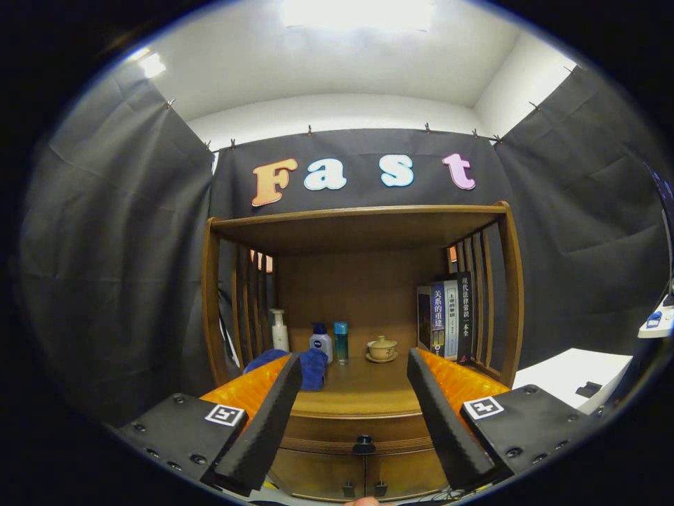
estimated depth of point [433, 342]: 18 inches
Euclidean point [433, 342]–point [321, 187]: 39 inches
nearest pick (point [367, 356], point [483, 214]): Point [483, 214]
